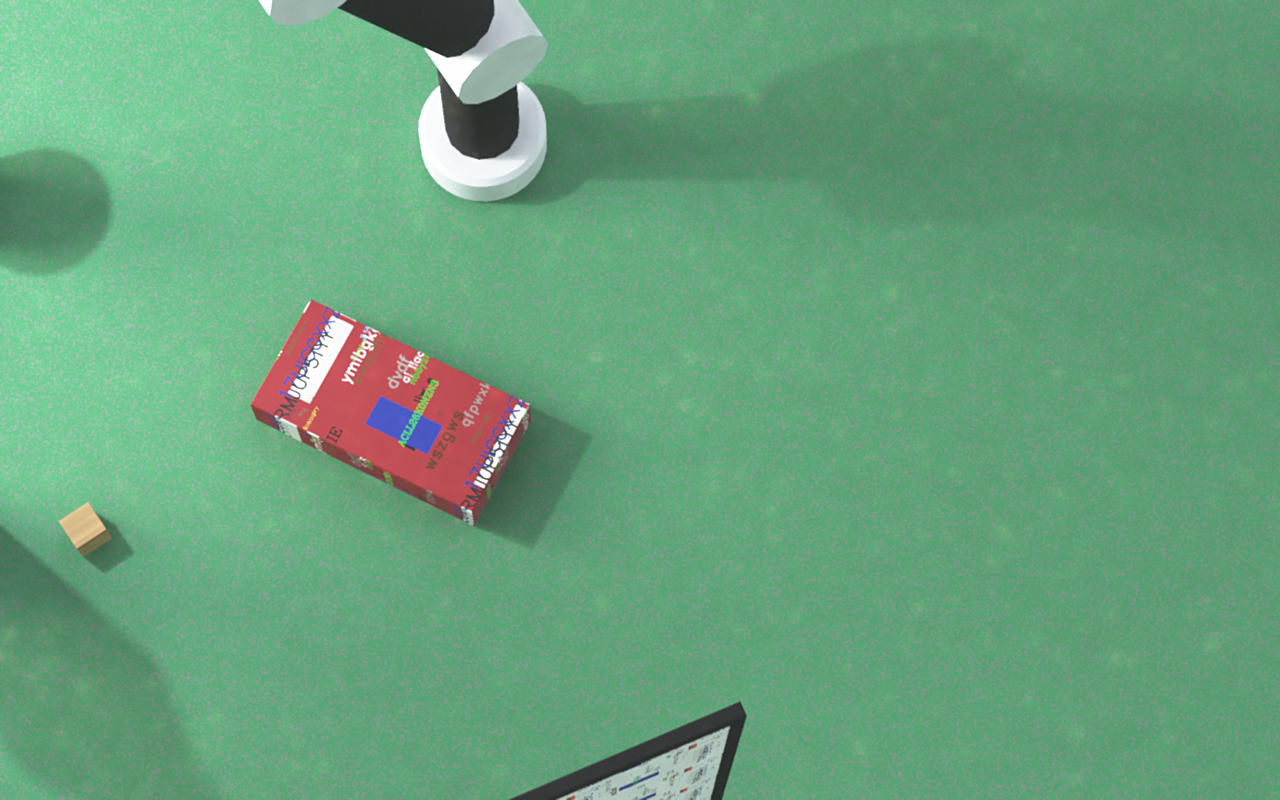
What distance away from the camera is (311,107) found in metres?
1.86

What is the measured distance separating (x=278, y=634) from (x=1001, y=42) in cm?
67.4

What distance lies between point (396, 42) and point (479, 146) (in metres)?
0.14

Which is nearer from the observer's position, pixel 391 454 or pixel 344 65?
pixel 391 454

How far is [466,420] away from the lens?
175.4 cm

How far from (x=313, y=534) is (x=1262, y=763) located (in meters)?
0.66

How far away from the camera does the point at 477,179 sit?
71.24 inches

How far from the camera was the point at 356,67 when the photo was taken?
187.2 centimetres

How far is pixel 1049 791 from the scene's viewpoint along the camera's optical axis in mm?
1719

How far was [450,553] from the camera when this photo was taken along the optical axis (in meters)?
1.76

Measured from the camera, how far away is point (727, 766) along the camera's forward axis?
1409mm

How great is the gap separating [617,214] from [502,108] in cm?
13.7

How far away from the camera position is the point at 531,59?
1.68 metres

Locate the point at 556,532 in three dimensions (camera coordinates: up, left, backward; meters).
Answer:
(-0.091, 0.057, -1.767)

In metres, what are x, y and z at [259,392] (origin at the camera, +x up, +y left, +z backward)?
(0.005, 0.259, -1.757)

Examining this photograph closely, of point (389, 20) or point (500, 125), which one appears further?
point (500, 125)

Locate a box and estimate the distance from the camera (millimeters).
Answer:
(392, 412), 1754 millimeters

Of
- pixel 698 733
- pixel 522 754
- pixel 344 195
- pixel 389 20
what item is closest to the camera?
pixel 698 733
